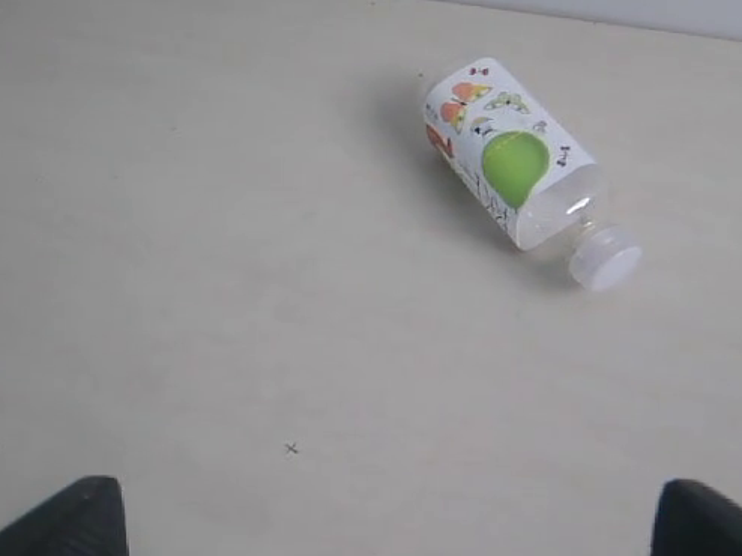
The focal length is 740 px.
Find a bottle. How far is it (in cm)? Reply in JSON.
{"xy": [542, 188], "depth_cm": 45.1}
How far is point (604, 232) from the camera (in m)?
0.45
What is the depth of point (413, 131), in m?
0.57
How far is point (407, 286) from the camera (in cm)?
51.2
